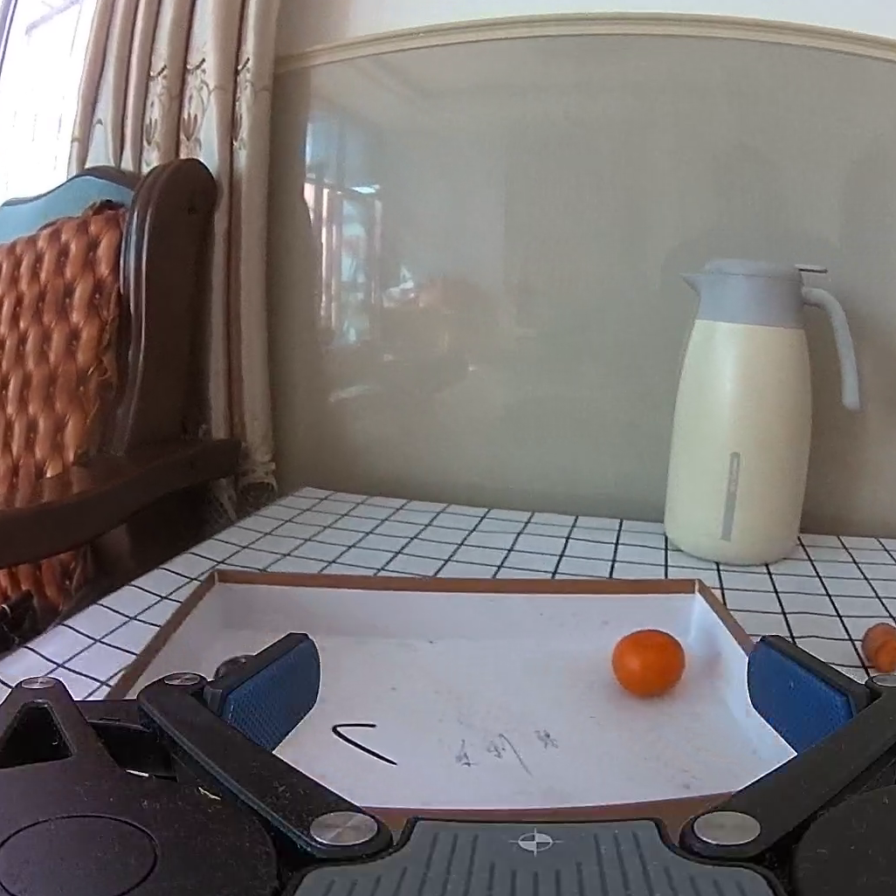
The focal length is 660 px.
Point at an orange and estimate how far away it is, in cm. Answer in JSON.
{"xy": [649, 662], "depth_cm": 35.5}
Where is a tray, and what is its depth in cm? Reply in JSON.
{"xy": [450, 590], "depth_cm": 41.5}
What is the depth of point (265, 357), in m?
0.742
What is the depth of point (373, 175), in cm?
68.9
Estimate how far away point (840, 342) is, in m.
0.529
